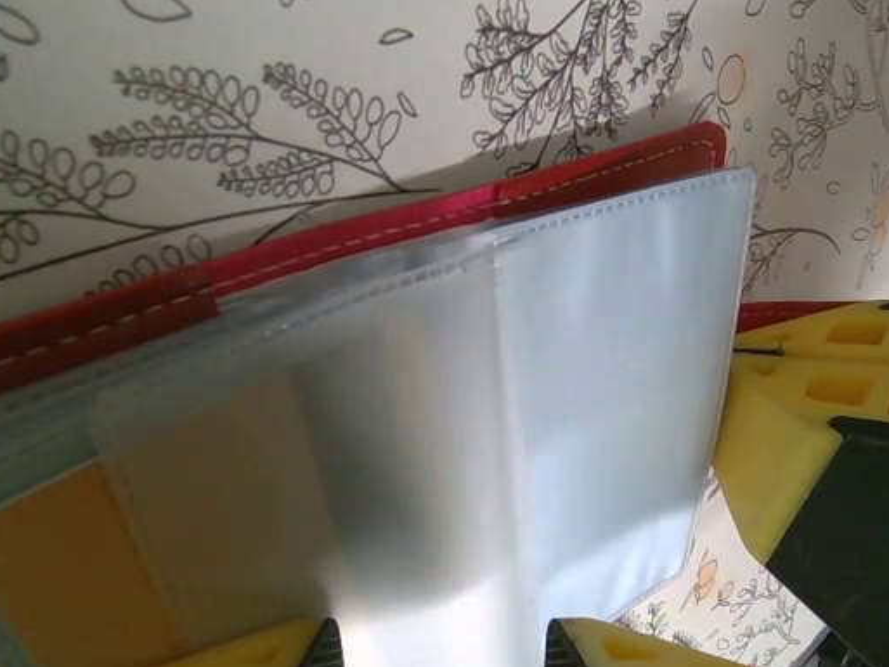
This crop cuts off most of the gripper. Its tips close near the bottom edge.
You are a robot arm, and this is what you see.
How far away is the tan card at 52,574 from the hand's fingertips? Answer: 5.0 centimeters.
